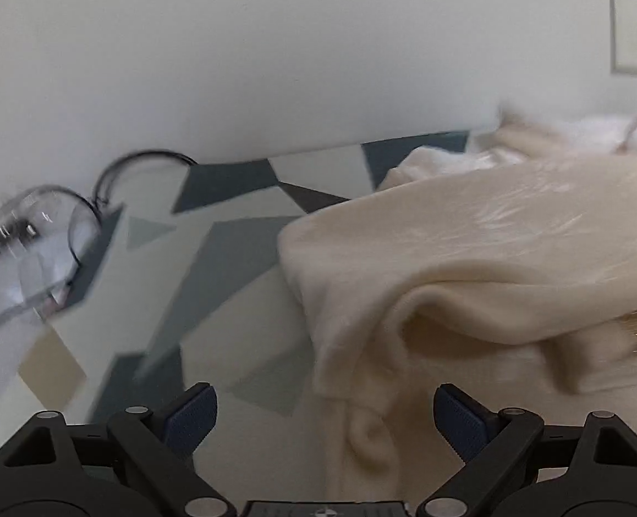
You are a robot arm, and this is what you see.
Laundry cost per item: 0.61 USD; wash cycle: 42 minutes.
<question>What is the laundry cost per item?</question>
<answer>0.61 USD</answer>
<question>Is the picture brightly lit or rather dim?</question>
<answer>It is rather dim, with soft and muted light.</answer>
<question>How far does the camera sit from pixel (x=178, y=323)? (in m) Leave out the unit.</question>
<answer>0.265</answer>
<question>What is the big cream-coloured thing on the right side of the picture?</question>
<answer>It is a piece of soft, folded and rumpled fabric.</answer>
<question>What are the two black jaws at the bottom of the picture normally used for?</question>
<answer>They are used for gripping and picking up objects.</answer>
